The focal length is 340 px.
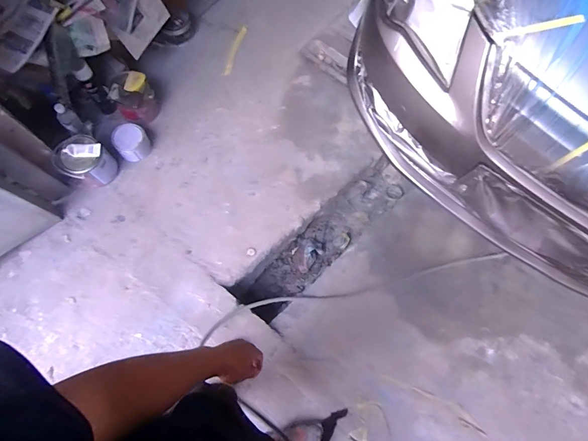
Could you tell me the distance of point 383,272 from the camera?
137.2 centimetres

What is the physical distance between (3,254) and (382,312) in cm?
148.8

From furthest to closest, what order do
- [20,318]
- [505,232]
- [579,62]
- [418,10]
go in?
1. [20,318]
2. [505,232]
3. [418,10]
4. [579,62]

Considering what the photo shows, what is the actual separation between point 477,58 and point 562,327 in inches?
45.85

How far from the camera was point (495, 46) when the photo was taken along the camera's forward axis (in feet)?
2.60

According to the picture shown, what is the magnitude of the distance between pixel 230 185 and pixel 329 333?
0.73 m

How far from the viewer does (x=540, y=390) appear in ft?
4.18

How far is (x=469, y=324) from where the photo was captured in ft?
4.30

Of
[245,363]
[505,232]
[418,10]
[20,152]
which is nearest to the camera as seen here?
[245,363]

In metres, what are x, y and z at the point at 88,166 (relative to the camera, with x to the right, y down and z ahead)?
(-0.780, -0.205, 1.308)

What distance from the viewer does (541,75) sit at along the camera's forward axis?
2.531 feet

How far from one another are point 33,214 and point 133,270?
408mm

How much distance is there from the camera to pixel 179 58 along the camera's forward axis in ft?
5.14

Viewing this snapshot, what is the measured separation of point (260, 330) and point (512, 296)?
1019 mm

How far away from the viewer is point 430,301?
4.276ft

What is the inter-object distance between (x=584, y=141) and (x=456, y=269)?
70.8 centimetres

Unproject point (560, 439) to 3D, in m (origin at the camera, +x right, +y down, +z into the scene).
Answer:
(0.936, 0.770, 1.208)

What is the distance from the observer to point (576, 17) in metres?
0.72

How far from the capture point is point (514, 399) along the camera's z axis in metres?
1.28

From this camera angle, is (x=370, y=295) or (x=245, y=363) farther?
(x=370, y=295)

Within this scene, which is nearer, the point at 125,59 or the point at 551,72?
the point at 551,72

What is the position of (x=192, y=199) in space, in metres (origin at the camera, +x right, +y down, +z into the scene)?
(-0.424, -0.090, 1.442)

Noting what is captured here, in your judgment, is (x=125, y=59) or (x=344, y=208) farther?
(x=344, y=208)
